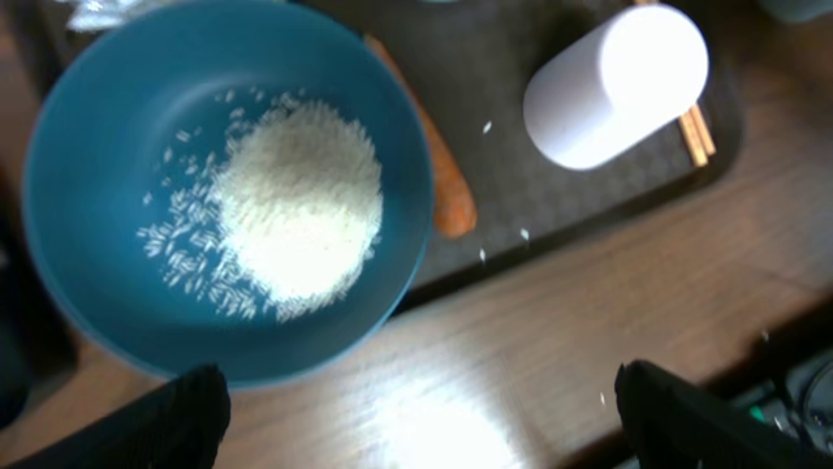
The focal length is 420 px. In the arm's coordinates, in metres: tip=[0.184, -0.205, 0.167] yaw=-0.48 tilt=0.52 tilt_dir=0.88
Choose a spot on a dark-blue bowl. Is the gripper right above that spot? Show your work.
Dark-blue bowl: pixel (206, 47)
Where the gripper would land: (388, 312)
Gap right in the picture ≈ -0.107 m
Gap up in the picture ≈ 0.149 m
Picture right, in the arm's axes = (cos(yaw), sin(yaw)) = (cos(-0.48), sin(-0.48)) = (0.887, -0.462)
Picture up, in the arm's axes = (-sin(yaw), cos(yaw)) = (0.462, 0.887)
Move = gap right * picture right + gap up * picture up = -0.107 * (0.887, -0.462) + 0.149 * (0.462, 0.887) = (-0.026, 0.182) m
Goal = tip + move = (0.184, -0.205) + (-0.026, 0.182) = (0.158, -0.023) m
Length of the move = sqrt((-0.026)^2 + 0.182^2) = 0.184 m
Lined up (within 0.02 m)? 0.184 >= 0.02, so no
